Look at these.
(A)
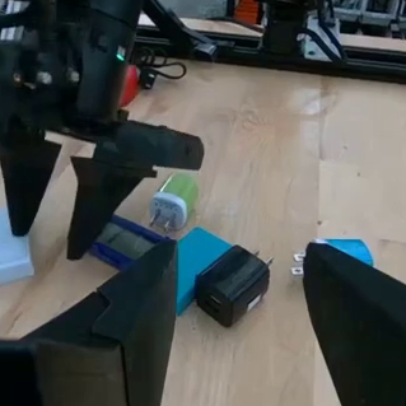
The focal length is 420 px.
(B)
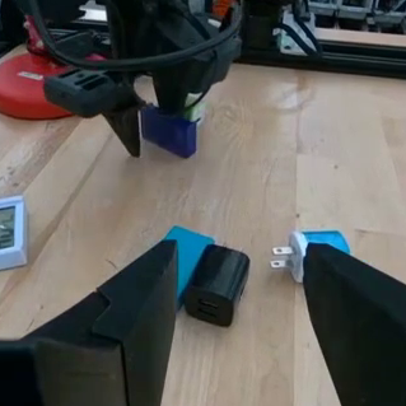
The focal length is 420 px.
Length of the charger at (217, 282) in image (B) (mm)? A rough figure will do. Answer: approx. 47 millimetres
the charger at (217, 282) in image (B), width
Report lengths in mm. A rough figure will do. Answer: approx. 33 millimetres
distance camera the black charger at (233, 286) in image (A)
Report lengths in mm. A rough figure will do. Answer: approx. 250 millimetres
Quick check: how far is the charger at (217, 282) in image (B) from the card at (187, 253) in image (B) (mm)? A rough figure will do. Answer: approx. 40 millimetres
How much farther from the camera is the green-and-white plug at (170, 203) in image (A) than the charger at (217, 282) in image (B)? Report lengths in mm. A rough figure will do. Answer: 62 millimetres
